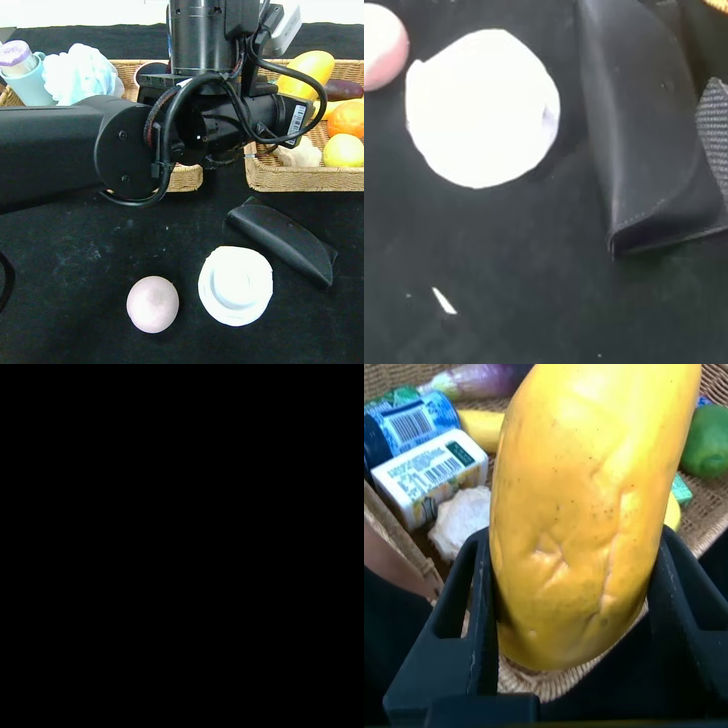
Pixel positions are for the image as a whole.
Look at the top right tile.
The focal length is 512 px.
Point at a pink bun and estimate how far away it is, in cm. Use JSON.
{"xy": [364, 46], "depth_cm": 38.4}
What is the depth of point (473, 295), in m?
0.311
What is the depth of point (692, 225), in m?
0.279
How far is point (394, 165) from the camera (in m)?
0.373
